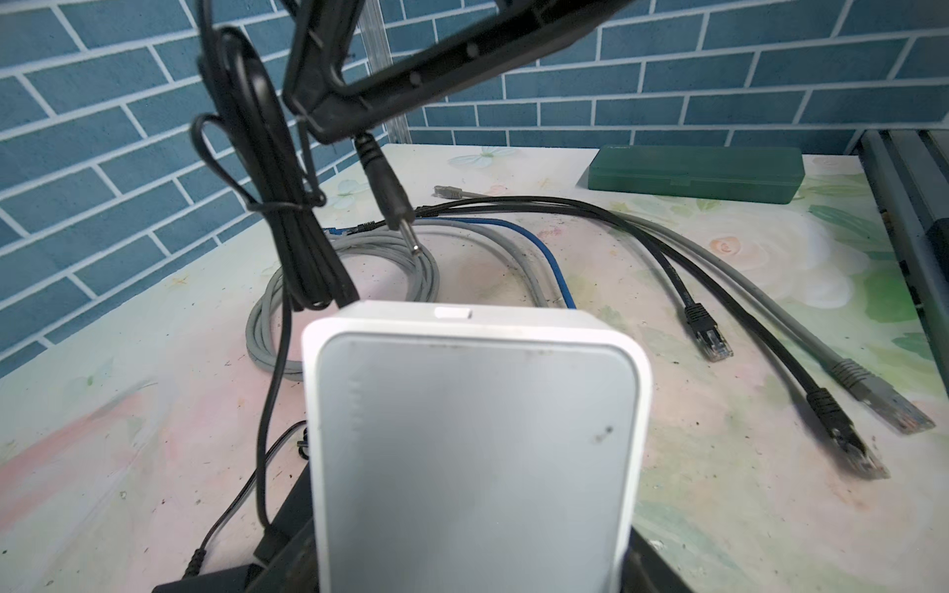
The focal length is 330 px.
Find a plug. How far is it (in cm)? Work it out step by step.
Pixel: (703, 326)
Endpoints: (691, 305), (722, 359)
Apparent size = √((722 - 691)² + (359 - 305)²) = 62 px
Physical size ≈ 4.1 cm
Depth = focal length × physical size / apparent size = 330 × 4.1 / 62 = 21.8 cm
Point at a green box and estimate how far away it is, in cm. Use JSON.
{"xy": [743, 174], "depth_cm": 33.5}
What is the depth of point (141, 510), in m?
0.221
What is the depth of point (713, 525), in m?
0.164
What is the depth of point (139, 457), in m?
0.251
